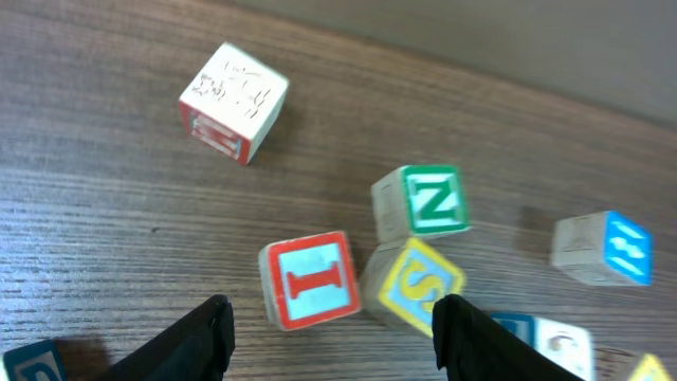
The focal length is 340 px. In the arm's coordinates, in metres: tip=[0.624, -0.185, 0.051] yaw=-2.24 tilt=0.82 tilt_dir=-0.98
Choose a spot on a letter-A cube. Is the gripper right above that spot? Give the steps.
Letter-A cube: at (231, 100)
Spot straight below the gripper: (311, 310)
Gap right in the picture ≈ -0.035 m
Gap up in the picture ≈ 0.077 m
Picture right, in the arm's axes = (cos(yaw), sin(yaw)) = (cos(-2.24), sin(-2.24)) = (-0.620, -0.784)
Picture up, in the arm's axes = (-sin(yaw), cos(yaw)) = (0.784, -0.620)
Move = gap right × picture right + gap up × picture up = -0.035 × (-0.620, -0.784) + 0.077 × (0.784, -0.620) = (0.082, -0.020) m
New position = tip + move = (0.624, -0.185) + (0.082, -0.020) = (0.706, -0.205) m
Length of the move = √(0.082² + (-0.020)²) = 0.084 m
Lined up (within 0.02 m)? 0.084 ≥ 0.02, so no
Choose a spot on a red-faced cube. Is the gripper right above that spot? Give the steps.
Red-faced cube: at (311, 295)
Spot straight below the gripper: (311, 310)
Gap right in the picture ≈ 0.000 m
Gap up in the picture ≈ 0.005 m
Picture right, in the arm's axes = (cos(yaw), sin(yaw)) = (cos(-2.24), sin(-2.24)) = (-0.620, -0.784)
Picture up, in the arm's axes = (-sin(yaw), cos(yaw)) = (0.784, -0.620)
Move = gap right × picture right + gap up × picture up = 0.000 × (-0.620, -0.784) + 0.005 × (0.784, -0.620) = (0.004, -0.003) m
New position = tip + move = (0.624, -0.185) + (0.004, -0.003) = (0.628, -0.188) m
Length of the move = √(0.004² + (-0.003)²) = 0.005 m
Lined up (within 0.02 m)? 0.005 < 0.02, so yes
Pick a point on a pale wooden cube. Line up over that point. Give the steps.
Pale wooden cube: at (409, 276)
Spot straight below the gripper: (311, 310)
Gap right in the picture ≈ 0.038 m
Gap up in the picture ≈ 0.013 m
Picture right, in the arm's axes = (cos(yaw), sin(yaw)) = (cos(-2.24), sin(-2.24)) = (-0.620, -0.784)
Picture up, in the arm's axes = (-sin(yaw), cos(yaw)) = (0.784, -0.620)
Move = gap right × picture right + gap up × picture up = 0.038 × (-0.620, -0.784) + 0.013 × (0.784, -0.620) = (-0.013, -0.038) m
New position = tip + move = (0.624, -0.185) + (-0.013, -0.038) = (0.611, -0.223) m
Length of the move = √((-0.013)² + (-0.038)²) = 0.040 m
Lined up before moving (within 0.02 m)? 0.040 ≥ 0.02, so no
